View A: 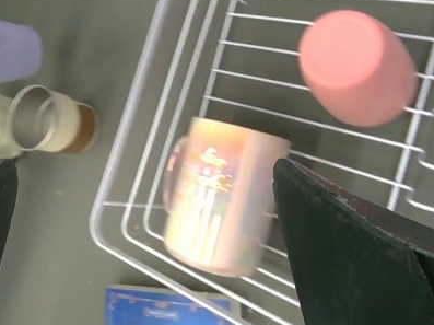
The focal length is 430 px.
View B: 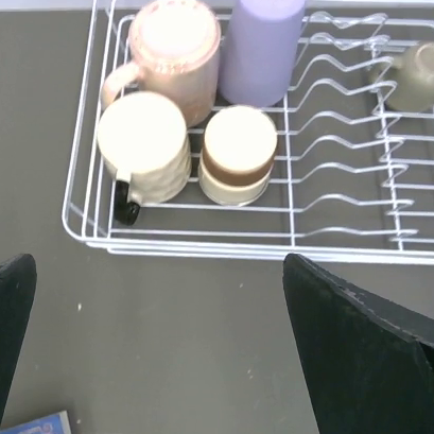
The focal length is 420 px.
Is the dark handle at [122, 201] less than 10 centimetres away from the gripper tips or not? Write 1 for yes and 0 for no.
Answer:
0
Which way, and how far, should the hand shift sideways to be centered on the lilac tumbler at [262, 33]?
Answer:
Right 9.0 centimetres.
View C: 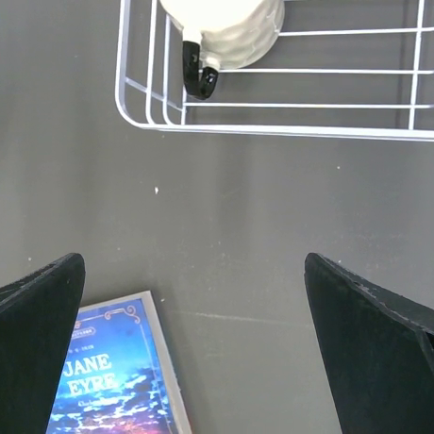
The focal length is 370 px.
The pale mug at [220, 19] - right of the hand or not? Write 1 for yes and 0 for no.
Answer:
1
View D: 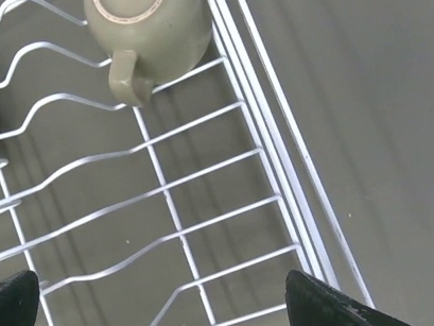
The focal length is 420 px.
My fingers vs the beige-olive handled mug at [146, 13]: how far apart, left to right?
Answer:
Left 0.8 centimetres.
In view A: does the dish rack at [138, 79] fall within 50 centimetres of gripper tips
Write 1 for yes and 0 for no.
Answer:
1
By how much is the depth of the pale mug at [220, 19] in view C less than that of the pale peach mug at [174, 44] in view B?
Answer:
12.9 centimetres.
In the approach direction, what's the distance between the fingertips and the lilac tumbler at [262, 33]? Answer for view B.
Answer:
Approx. 27.9 centimetres.
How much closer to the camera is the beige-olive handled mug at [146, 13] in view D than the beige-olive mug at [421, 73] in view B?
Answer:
22.8 centimetres.
